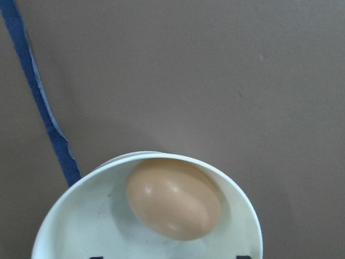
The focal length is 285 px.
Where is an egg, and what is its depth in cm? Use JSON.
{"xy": [173, 198], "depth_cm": 15.5}
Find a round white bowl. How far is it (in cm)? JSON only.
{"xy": [234, 209], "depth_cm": 17.3}
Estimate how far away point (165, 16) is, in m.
0.176
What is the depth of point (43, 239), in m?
0.152
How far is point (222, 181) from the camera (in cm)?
16.5
